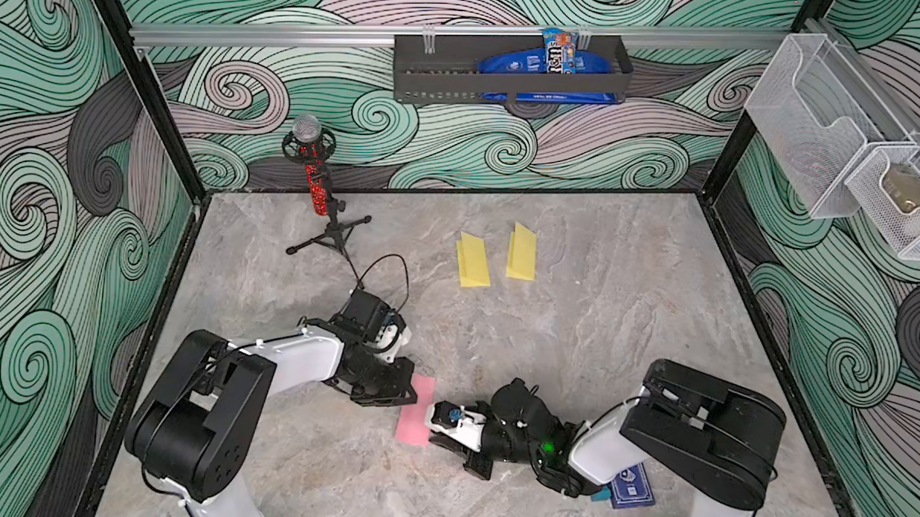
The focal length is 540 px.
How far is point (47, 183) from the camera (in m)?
0.795
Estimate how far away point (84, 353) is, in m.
0.877
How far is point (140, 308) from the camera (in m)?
1.045
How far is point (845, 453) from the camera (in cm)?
87.9
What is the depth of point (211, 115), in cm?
113.2
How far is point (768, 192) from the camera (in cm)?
107.9
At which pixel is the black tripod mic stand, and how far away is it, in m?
(315, 145), 0.977 m
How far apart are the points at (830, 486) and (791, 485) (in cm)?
7.7
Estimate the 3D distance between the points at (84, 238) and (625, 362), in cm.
93.9
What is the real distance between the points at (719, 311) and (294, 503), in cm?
83.0
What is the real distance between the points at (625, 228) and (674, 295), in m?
0.180
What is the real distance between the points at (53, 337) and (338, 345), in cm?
46.8
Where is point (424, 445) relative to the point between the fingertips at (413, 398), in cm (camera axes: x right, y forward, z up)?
1.8, -5.3, -5.9
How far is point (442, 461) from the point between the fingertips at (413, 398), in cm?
11.2
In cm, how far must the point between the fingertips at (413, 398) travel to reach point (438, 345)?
11.4
